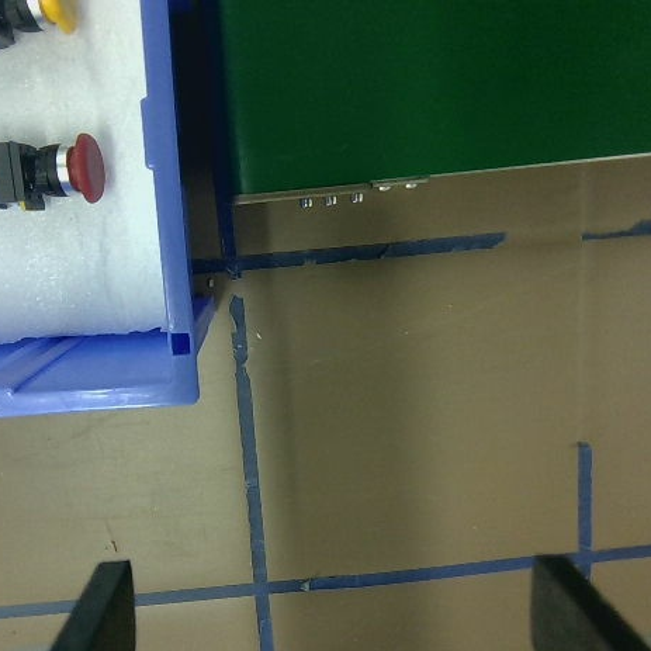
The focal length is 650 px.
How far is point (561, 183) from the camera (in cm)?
43.2
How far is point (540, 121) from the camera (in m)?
0.352
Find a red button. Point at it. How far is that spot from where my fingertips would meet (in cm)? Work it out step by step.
Where the fingertips would meet: pixel (327, 573), depth ≈ 16.0 cm
Red button: pixel (83, 166), depth ≈ 36.2 cm
Forward = object depth - fingertip depth = 36.2 - 16.0 = 20.2 cm
Right of the fingertips ≈ -11.9 cm
Down from the fingertips ≈ -15.4 cm
Total distance = sqrt(forward^2 + right^2 + down^2) = sqrt(20.2^2 + (-11.9)^2 + (-15.4)^2) = 28.1 cm
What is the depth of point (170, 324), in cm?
30.6
